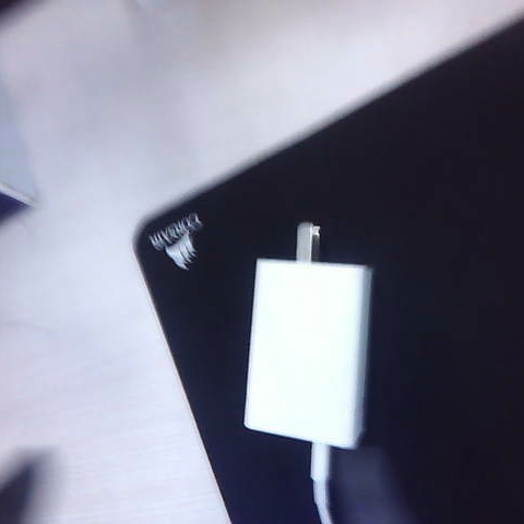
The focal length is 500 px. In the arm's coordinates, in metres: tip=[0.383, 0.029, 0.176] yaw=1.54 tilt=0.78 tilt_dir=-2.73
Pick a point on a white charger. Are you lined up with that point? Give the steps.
White charger: pixel (309, 337)
Going straight down, the gripper lands at: (335, 392)
Offset right in the image ≈ -0.010 m
Offset up in the image ≈ 0.021 m
Image right, in the arm's axes = (cos(yaw), sin(yaw)) = (cos(1.54), sin(1.54)) = (0.031, 1.000)
Image up, in the arm's axes = (-sin(yaw), cos(yaw)) = (-1.000, 0.031)
Move = offset right · image right + offset up · image up = -0.010 · (0.031, 1.000) + 0.021 · (-1.000, 0.031) = (-0.021, -0.009) m
New position = tip + move = (0.383, 0.029) + (-0.021, -0.009) = (0.362, 0.020) m
Length of the move = √((-0.021)² + (-0.009)²) = 0.023 m
Lined up (within 0.02 m)? 0.023 ≥ 0.02, so no
